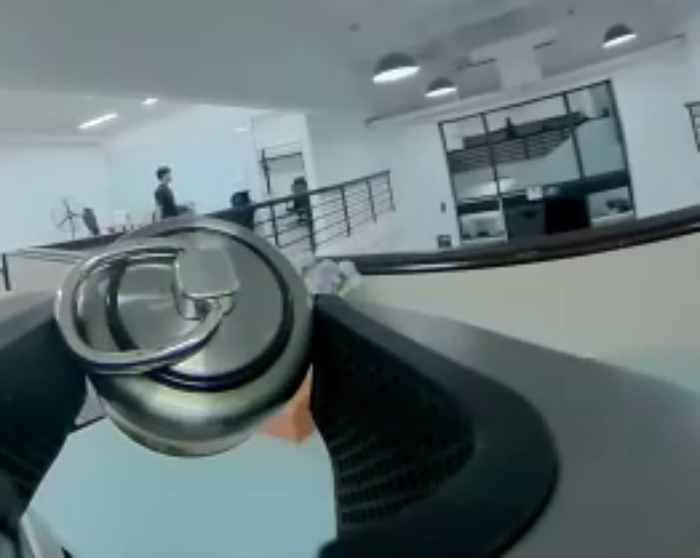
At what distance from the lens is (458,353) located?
0.09 meters

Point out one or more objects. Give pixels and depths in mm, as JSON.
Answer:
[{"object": "round steel lid", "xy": [180, 340], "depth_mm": 91}]

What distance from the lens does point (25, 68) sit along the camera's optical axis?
6.330 ft

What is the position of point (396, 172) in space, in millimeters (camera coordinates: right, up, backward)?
(901, 1871, -7470)

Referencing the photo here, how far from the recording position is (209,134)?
5607 millimetres

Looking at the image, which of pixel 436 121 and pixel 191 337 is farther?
pixel 436 121

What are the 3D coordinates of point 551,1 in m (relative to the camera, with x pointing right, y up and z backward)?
(3.394, 3.733, -5.239)

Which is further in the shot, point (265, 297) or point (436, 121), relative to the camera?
point (436, 121)

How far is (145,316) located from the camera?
9.4 cm

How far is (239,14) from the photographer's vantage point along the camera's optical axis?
3525 mm

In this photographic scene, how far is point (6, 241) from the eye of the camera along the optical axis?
492.1 cm

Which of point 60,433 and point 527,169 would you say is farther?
point 527,169

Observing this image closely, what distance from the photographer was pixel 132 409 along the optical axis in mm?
95

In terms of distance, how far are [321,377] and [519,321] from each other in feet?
3.28

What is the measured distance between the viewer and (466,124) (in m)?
7.16

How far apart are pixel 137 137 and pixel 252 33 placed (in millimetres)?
2946

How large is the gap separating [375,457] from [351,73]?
21.688 ft

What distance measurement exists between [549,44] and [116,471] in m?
7.48
